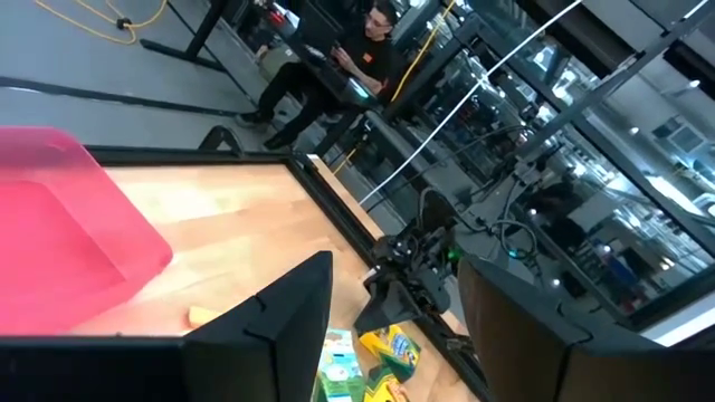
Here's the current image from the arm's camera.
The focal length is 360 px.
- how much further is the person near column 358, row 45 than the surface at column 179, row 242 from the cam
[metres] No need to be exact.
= 2.2
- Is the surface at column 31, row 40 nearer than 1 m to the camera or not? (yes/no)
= no
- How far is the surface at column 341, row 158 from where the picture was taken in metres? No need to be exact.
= 2.7
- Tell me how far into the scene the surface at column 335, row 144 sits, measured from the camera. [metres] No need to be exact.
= 2.7
